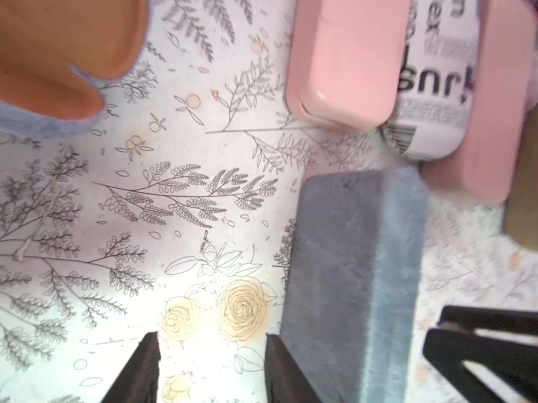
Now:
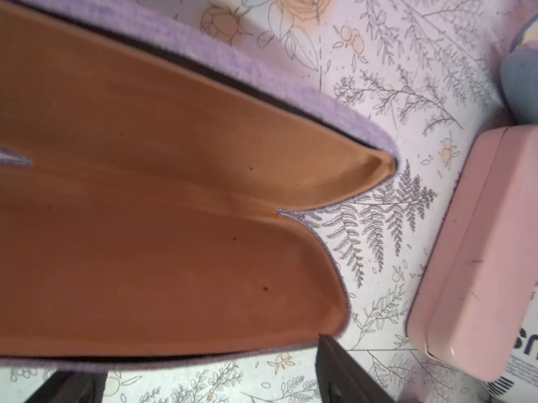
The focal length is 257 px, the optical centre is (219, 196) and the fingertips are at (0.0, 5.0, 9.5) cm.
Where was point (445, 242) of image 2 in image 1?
[302, 0]
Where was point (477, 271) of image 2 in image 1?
out of view
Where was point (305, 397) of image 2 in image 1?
[178, 185]
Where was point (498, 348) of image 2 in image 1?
[378, 84]
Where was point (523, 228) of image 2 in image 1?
out of view
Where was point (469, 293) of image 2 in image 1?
[319, 19]
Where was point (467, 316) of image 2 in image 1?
[322, 45]
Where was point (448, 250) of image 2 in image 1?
[305, 3]
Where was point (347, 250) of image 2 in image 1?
[180, 19]
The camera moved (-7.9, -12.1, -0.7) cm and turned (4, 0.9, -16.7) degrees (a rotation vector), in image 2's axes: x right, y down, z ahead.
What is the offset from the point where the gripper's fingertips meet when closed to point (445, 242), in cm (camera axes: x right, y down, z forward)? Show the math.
Same point in image 1: (302, 0)
Lens distortion: small
With the camera's turn undone = (302, 0) rotated by (-4, -0.9, 16.7) degrees = (342, 57)
Shift in y = 57 - 242 = -185 px
Pixels from centre = 57 - 196 = -139 px
Depth = (focal length · move down - pixels from centre · move ahead) / shift = (257 · (-12.1) - (-139) · (-0.7)) / (-185) = (-3109.7 - 97.3) / (-185) = -3207 / (-185) = 17.3 cm
Right of the camera ≈ 15.3 cm
Down from the camera ≈ 2.9 cm
Offset = (right, down, depth) - fingertips = (15.3, 2.9, 17.3) - (0.0, 5.0, 9.5) = (15.3, -2.1, 7.8) cm
Between the fingers? no
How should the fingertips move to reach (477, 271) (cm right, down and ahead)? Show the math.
Same point in image 1: out of view, so can't triangulate
Depth by eye ≈ 16.2 cm
Right of the camera ≈ 16.4 cm
Down from the camera ≈ 4.4 cm
Offset = (right, down, depth) - fingertips = (16.4, 4.4, 16.2) - (0.0, 5.0, 9.5) = (16.4, -0.6, 6.7) cm
Between the fingers? no
